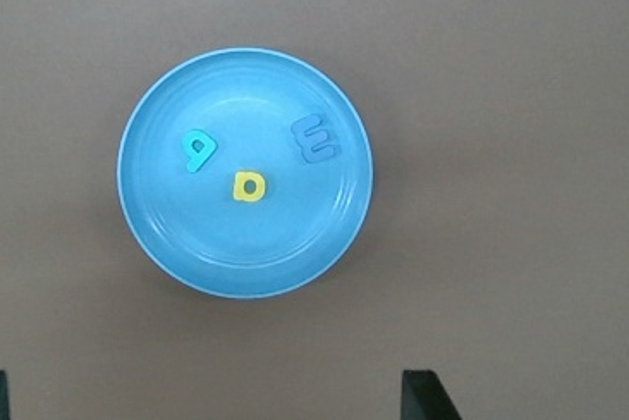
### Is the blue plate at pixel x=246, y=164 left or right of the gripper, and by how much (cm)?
0.7 right

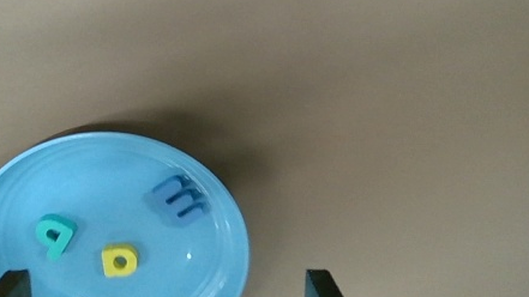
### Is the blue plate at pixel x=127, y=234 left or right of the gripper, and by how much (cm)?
4.3 left

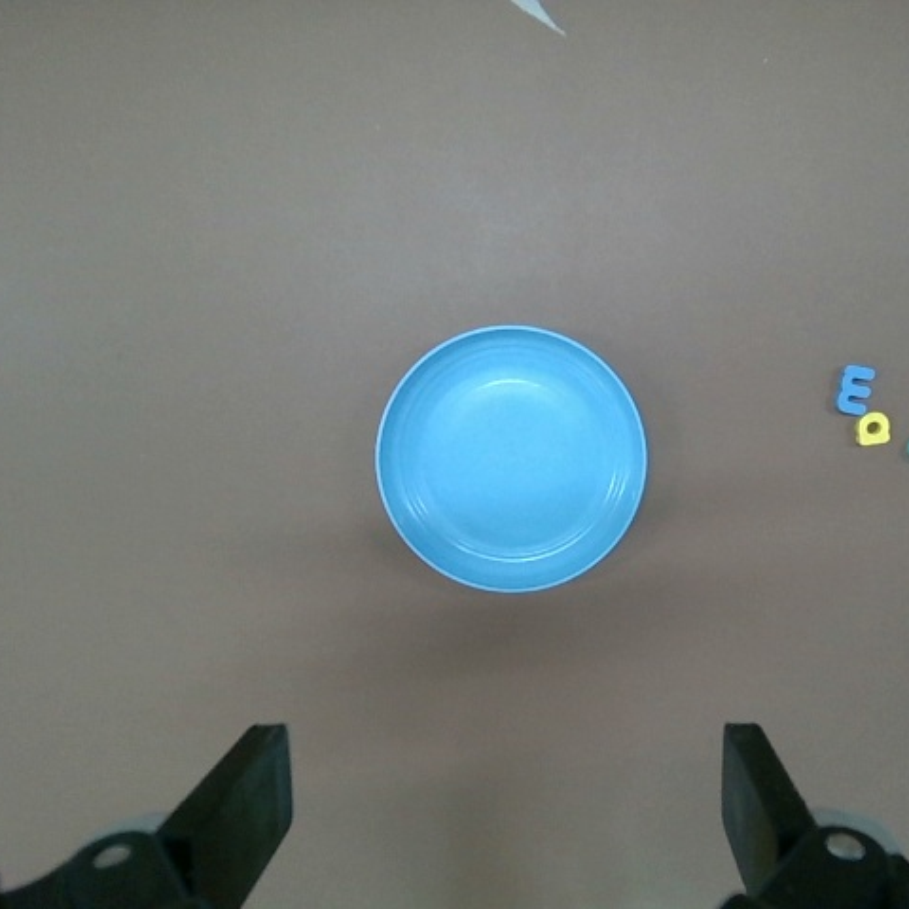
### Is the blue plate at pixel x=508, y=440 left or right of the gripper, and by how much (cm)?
2.5 left

